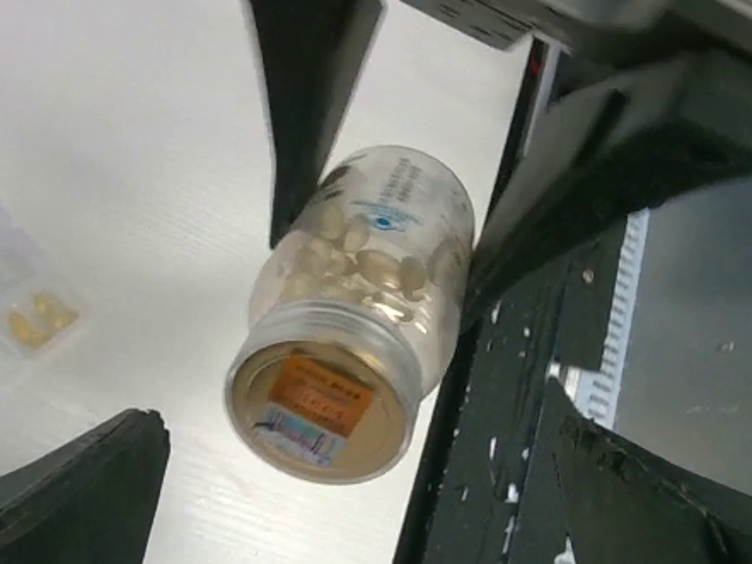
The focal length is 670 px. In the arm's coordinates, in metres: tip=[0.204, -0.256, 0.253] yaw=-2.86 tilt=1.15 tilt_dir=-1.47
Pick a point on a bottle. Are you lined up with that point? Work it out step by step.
Bottle: at (358, 290)
Spot straight below the gripper: (358, 426)
Error right in the image ≈ -0.006 m
Error up in the image ≈ 0.026 m
Image right, in the arm's axes = (cos(yaw), sin(yaw)) = (cos(-2.86), sin(-2.86)) = (-0.961, -0.278)
Image up, in the arm's axes = (-sin(yaw), cos(yaw)) = (0.278, -0.961)
Move = error right × image right + error up × image up = -0.006 × (-0.961, -0.278) + 0.026 × (0.278, -0.961) = (0.013, -0.023) m
Target = tip + move = (0.204, -0.256) + (0.013, -0.023) = (0.217, -0.279) m
Length of the move = √(0.013² + (-0.023)²) = 0.026 m
Lined up (within 0.02 m)? 0.026 ≥ 0.02, so no
